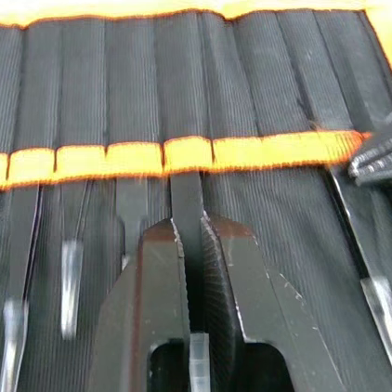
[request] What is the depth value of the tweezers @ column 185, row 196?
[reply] 4.3 inches or so.
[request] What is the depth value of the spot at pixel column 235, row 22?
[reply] 5.8 inches or so.
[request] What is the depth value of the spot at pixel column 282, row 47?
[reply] 5.6 inches or so.
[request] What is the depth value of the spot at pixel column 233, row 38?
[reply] 5.7 inches or so.
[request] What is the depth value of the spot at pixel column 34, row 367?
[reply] 3.6 inches or so.
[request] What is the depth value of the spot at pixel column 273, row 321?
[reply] 2.5 inches or so.
